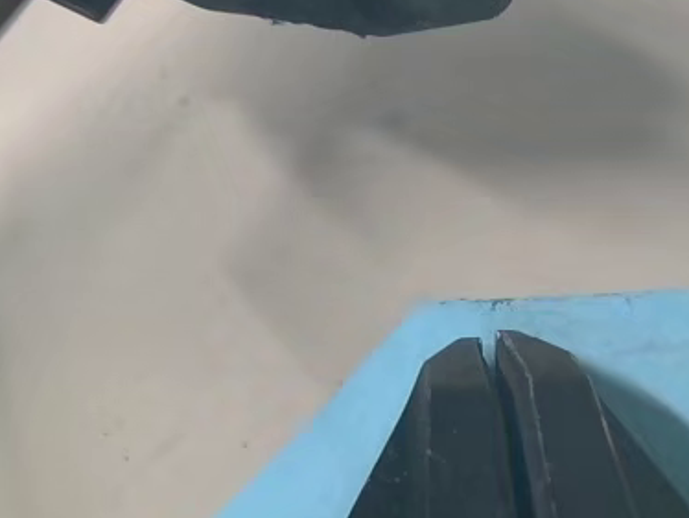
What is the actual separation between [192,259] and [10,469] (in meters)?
0.067

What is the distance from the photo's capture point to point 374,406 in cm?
11.2

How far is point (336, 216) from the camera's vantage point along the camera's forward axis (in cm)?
15.0

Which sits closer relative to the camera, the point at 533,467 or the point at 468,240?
the point at 533,467

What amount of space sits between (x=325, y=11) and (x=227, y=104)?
108 mm

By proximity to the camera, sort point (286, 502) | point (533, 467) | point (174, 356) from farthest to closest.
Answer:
1. point (174, 356)
2. point (286, 502)
3. point (533, 467)

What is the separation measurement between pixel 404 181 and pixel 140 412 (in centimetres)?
7.5

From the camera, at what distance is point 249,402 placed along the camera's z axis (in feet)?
0.453

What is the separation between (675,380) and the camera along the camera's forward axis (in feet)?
0.276

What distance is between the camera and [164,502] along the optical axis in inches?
5.44

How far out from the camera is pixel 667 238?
0.096 m

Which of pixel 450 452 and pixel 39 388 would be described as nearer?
pixel 450 452

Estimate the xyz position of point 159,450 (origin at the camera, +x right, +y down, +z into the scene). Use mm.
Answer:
(-37, 39, 148)

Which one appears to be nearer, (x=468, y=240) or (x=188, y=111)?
(x=468, y=240)

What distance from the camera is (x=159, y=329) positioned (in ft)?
0.561

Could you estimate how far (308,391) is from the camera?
0.419 ft

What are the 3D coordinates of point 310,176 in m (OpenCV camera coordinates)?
(-0.007, -0.018, 0.162)

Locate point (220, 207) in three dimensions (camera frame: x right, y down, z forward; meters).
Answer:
(-0.030, -0.012, 0.180)

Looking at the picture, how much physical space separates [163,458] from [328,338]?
0.044 m

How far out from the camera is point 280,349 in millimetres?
141

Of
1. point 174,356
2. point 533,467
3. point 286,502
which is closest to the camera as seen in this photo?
point 533,467

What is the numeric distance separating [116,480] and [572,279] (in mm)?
103
